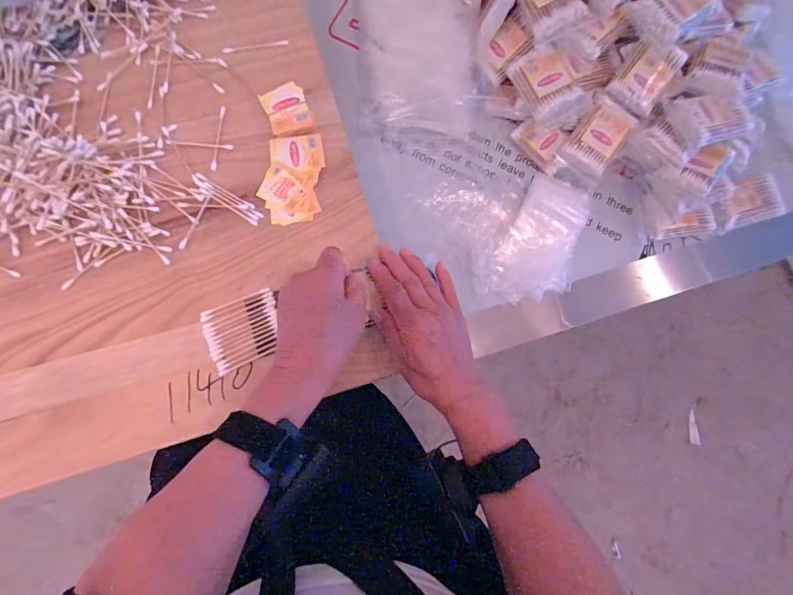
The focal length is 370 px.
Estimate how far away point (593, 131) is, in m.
0.421
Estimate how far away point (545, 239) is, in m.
0.417
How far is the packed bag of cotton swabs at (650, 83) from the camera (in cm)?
41.1
